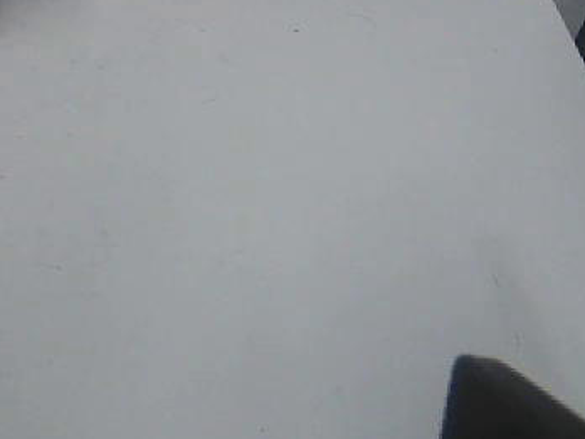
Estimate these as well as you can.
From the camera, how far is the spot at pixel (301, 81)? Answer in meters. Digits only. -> 0.521
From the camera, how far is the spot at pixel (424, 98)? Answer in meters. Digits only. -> 0.523
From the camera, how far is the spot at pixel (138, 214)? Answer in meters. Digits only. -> 0.440
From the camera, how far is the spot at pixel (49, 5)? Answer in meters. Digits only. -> 0.543
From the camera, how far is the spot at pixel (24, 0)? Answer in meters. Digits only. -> 0.544
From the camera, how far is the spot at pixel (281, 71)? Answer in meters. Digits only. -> 0.526
